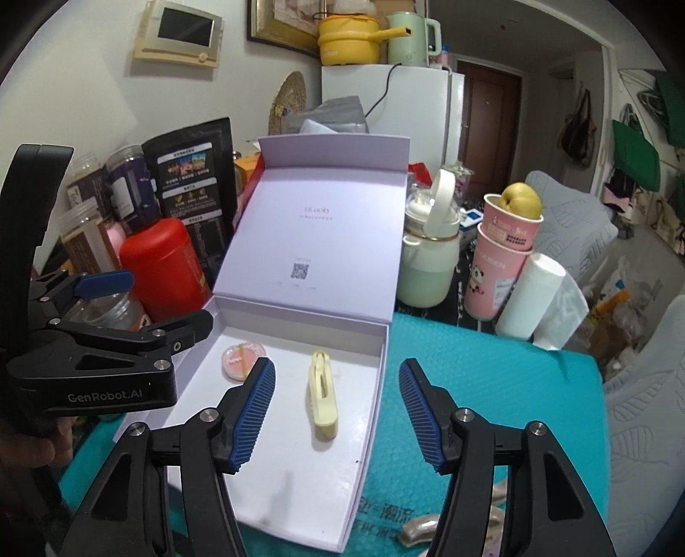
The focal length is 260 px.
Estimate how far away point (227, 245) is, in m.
0.38
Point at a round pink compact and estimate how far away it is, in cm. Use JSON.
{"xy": [243, 358], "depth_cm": 28.7}
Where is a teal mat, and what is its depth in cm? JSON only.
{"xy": [492, 386], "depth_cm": 25.8}
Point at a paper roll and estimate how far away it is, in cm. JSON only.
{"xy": [531, 296], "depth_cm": 27.8}
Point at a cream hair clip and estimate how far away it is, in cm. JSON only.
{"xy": [323, 396], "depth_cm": 23.4}
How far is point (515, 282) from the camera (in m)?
0.30
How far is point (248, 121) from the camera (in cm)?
59.5
